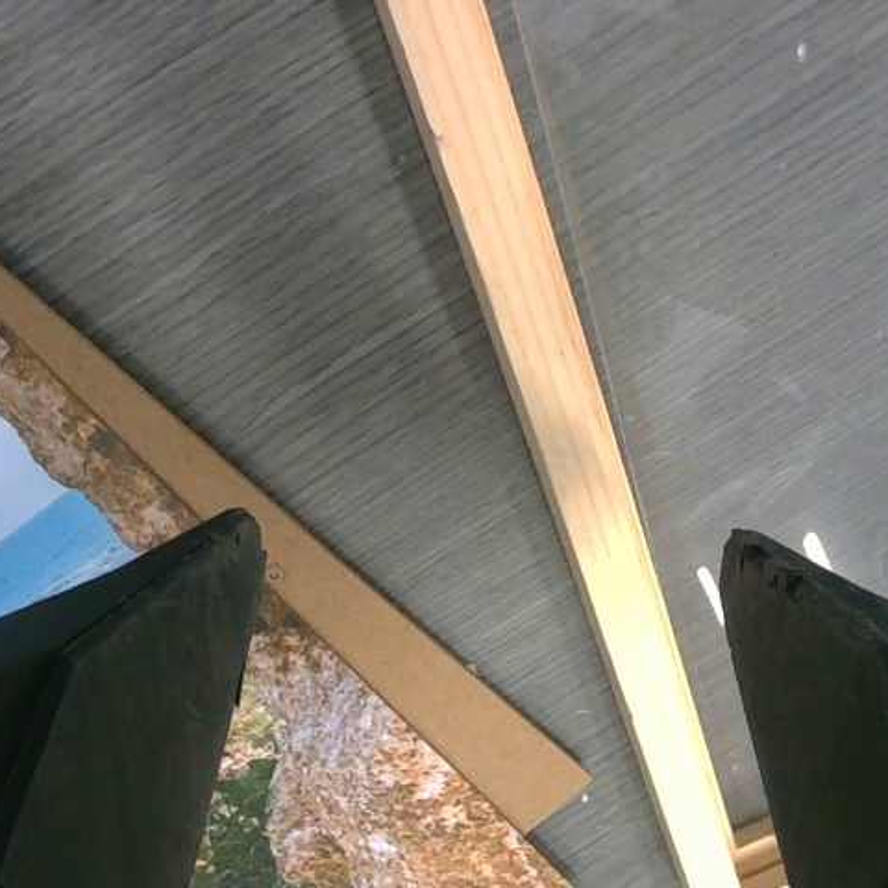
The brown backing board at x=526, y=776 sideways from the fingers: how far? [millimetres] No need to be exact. Right by 9 mm.
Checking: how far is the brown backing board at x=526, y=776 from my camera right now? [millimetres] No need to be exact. Approximately 232 mm.
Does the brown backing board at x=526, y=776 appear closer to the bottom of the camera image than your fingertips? Yes.
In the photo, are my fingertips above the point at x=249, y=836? Yes.
